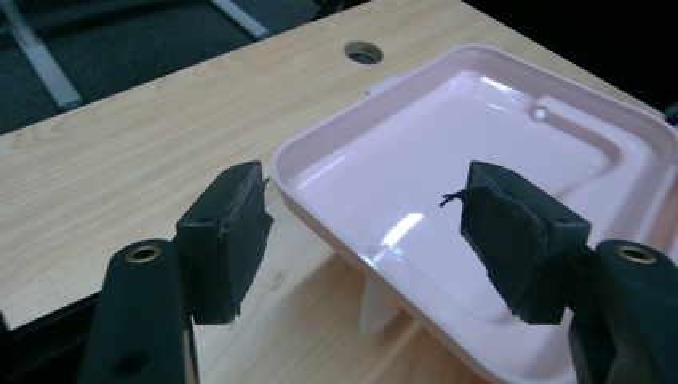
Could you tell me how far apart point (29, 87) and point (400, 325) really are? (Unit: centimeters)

150.8

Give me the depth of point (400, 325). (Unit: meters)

0.242

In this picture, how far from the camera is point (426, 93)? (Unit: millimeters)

267

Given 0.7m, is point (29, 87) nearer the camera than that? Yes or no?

no

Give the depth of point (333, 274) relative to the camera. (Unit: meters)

0.257

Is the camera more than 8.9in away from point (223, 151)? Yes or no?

yes

